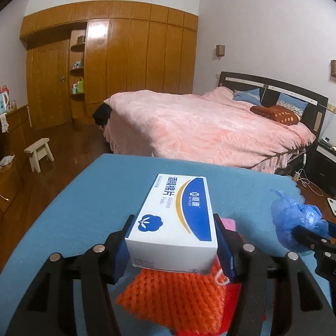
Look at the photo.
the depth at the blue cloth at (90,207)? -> That's 27.2 centimeters.
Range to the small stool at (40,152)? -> 125.4 centimeters from the camera.
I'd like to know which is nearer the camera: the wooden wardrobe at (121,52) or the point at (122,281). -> The point at (122,281) is the nearer one.
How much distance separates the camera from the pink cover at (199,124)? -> Somewhere near 63.5 centimeters.
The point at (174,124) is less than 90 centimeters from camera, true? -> Yes
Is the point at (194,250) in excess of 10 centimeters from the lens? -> No
